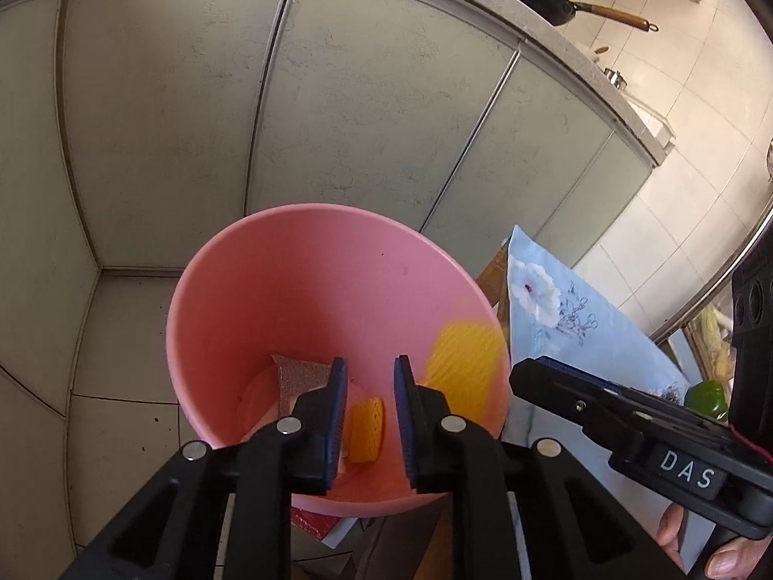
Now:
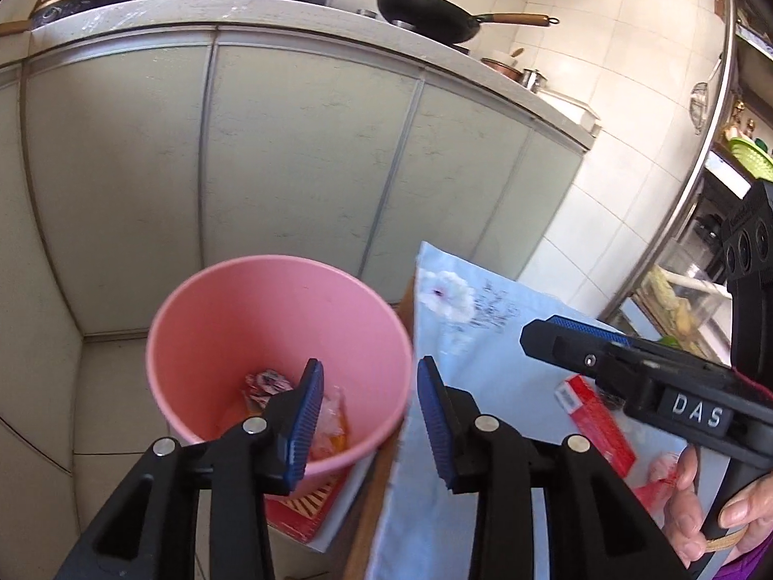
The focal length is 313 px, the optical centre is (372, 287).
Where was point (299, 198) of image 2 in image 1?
[366, 149]
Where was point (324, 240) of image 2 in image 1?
[383, 200]
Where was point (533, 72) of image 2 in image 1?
[615, 73]
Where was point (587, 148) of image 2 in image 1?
[657, 163]
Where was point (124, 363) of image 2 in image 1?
[141, 302]
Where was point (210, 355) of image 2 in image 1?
[245, 318]
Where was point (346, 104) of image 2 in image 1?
[436, 57]
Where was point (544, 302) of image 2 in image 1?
[618, 317]
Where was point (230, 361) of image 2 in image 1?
[267, 325]
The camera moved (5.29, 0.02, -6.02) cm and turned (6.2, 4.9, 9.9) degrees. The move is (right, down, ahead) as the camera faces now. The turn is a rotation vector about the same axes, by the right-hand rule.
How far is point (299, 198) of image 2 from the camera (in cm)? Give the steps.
Same point in image 1: (366, 149)
Lens distortion: too large to triangulate
Depth by eye ≈ 60.0 cm
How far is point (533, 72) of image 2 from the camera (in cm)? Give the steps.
Same point in image 1: (615, 73)
Lens distortion: too large to triangulate
Depth by eye ≈ 86.2 cm
